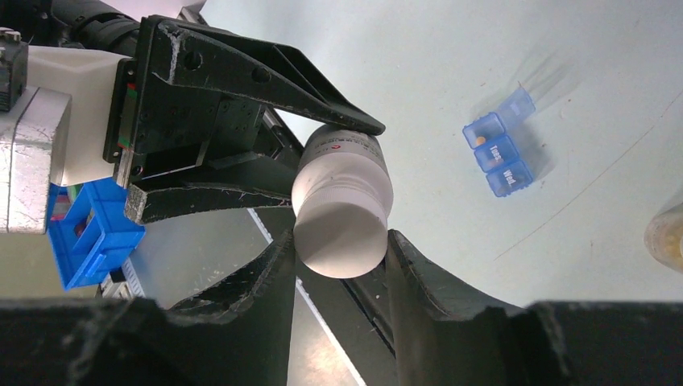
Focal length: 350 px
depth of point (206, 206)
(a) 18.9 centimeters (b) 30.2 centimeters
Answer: (a)
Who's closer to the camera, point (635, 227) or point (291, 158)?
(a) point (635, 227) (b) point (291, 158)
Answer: (a)
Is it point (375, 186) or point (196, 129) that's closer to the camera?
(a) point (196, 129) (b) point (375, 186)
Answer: (b)
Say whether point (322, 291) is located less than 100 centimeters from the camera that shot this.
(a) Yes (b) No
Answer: (a)
